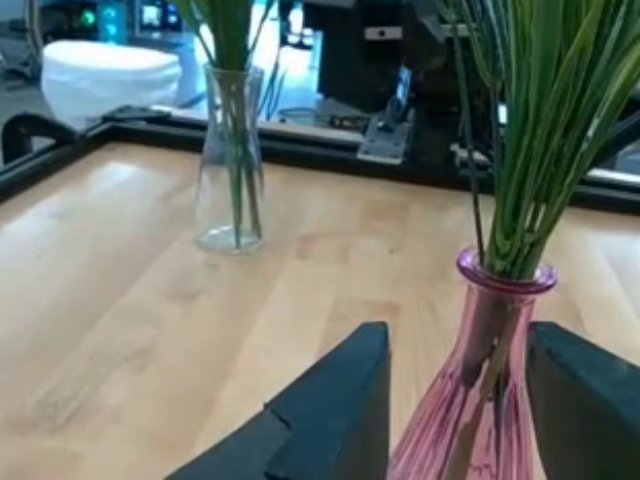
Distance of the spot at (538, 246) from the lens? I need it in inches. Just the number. 8.1
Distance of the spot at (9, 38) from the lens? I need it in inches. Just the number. 179.9
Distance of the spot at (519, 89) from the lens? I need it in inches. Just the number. 7.1
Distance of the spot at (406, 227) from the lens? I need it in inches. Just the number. 25.2
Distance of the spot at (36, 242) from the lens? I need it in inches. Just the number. 21.6
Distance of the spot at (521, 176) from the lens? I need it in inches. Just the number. 7.6
